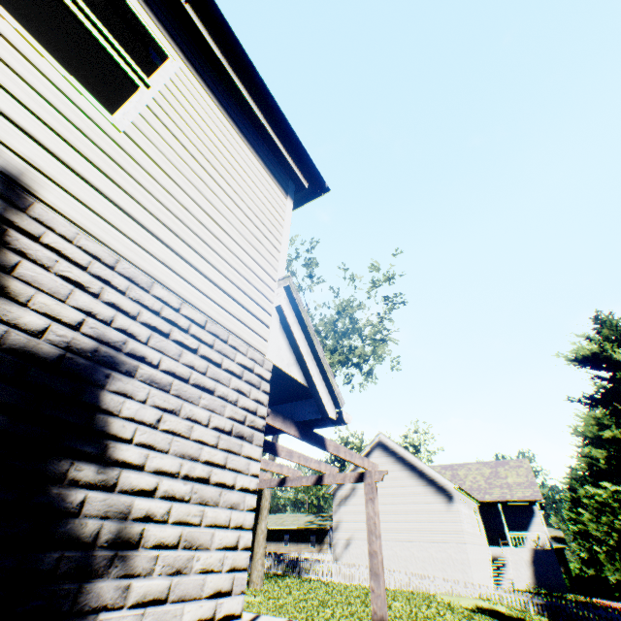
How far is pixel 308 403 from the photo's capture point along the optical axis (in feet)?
12.8

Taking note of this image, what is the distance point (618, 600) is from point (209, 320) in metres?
51.6

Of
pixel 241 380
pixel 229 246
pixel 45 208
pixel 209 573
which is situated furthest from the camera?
pixel 229 246

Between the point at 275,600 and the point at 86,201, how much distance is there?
60.2 feet

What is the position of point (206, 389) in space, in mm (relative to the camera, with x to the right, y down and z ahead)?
(-787, 597, 2344)

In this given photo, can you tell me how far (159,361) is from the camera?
2080mm

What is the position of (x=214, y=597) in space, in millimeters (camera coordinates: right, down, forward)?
(-593, 1780, 1928)

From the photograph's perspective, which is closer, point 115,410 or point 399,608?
point 115,410

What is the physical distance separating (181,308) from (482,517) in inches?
1543

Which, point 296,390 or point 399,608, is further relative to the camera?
point 399,608

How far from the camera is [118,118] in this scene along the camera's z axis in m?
2.44

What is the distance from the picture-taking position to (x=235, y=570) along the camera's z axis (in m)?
2.11

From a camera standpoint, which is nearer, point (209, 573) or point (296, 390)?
point (209, 573)

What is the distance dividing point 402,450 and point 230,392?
89.0 ft

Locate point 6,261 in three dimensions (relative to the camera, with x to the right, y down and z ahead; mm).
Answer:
(-1494, -241, 1525)

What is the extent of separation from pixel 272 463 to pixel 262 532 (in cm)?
1743

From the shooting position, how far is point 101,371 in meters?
1.75

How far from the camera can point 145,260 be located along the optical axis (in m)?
2.21

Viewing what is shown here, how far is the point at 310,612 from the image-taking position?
1205 centimetres

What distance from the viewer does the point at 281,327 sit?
3.52 meters

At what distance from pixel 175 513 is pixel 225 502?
414 millimetres

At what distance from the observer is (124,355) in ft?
6.20

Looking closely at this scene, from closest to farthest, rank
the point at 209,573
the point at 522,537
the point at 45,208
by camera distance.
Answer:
the point at 45,208 < the point at 209,573 < the point at 522,537
